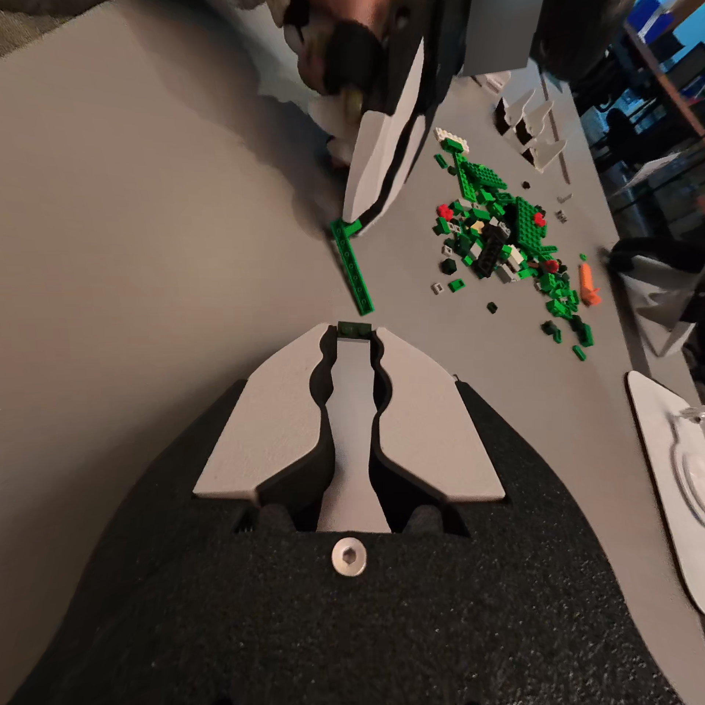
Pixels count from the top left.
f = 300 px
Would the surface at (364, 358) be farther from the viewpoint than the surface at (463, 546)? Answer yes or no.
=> yes
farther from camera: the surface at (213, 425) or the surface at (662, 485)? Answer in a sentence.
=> Depth comparison of the surface at (213, 425) and the surface at (662, 485): the farther is the surface at (662, 485).
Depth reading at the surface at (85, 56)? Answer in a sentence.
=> Along the camera's viewing axis, the surface at (85, 56) is 6.2 in out.
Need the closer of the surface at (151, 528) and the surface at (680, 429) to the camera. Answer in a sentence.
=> Of the two, the surface at (151, 528) and the surface at (680, 429), the one nearest the camera is the surface at (151, 528).
